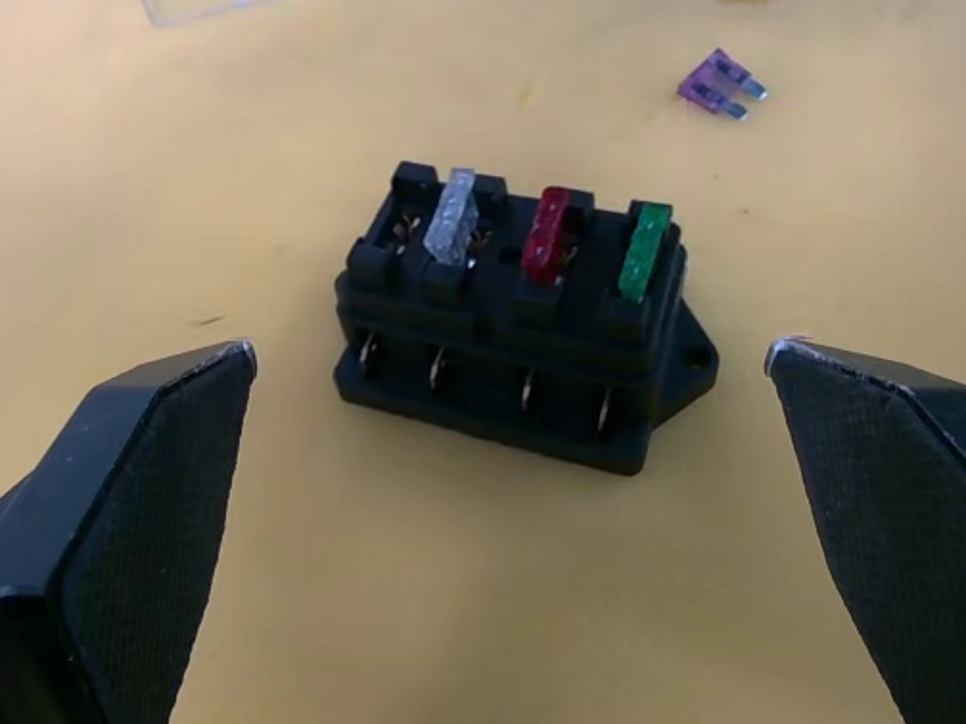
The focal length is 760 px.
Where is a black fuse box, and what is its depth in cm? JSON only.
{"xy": [566, 370], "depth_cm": 13.2}
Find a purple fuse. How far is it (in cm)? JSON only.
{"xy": [719, 77], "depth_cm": 20.9}
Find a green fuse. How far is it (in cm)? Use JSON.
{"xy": [656, 217], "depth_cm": 13.1}
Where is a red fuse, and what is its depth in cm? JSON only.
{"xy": [541, 255], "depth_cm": 12.9}
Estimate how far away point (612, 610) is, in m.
0.13
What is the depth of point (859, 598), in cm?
8.0
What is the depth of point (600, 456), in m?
0.14
